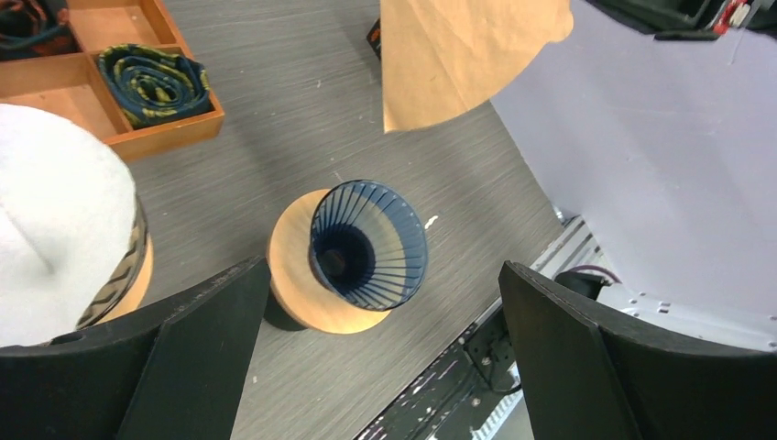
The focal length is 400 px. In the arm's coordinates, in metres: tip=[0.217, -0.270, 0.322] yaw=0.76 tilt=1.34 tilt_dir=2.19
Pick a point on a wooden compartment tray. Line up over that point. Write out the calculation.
Wooden compartment tray: pixel (55, 82)
Spot straight below the gripper: (225, 350)
Offset right in the picture ≈ -0.195 m
Offset up in the picture ≈ 0.222 m
Picture right, in the arm's axes = (cos(yaw), sin(yaw)) = (cos(0.76), sin(0.76)) = (0.725, 0.689)
Picture up, in the arm's axes = (-sin(yaw), cos(yaw)) = (-0.689, 0.725)
Move = offset right × picture right + offset up × picture up = -0.195 × (0.725, 0.689) + 0.222 × (-0.689, 0.725) = (-0.294, 0.027) m
New position = tip + move = (0.217, -0.270) + (-0.294, 0.027) = (-0.077, -0.243) m
Distance to move = √((-0.294)² + 0.027²) = 0.295 m
Lined up before moving (within 0.02 m)? 0.295 ≥ 0.02, so no
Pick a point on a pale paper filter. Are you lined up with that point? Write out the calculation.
Pale paper filter: pixel (460, 45)
Spot straight below the gripper: (225, 350)
Offset right in the picture ≈ 0.052 m
Offset up in the picture ≈ 0.148 m
Picture right, in the arm's axes = (cos(yaw), sin(yaw)) = (cos(0.76), sin(0.76)) = (0.725, 0.689)
Picture up, in the arm's axes = (-sin(yaw), cos(yaw)) = (-0.689, 0.725)
Move = offset right × picture right + offset up × picture up = 0.052 × (0.725, 0.689) + 0.148 × (-0.689, 0.725) = (-0.064, 0.143) m
New position = tip + move = (0.217, -0.270) + (-0.064, 0.143) = (0.153, -0.127) m
Distance to move = √((-0.064)² + 0.143²) = 0.157 m
Lined up (within 0.02 m)? 0.157 ≥ 0.02, so no
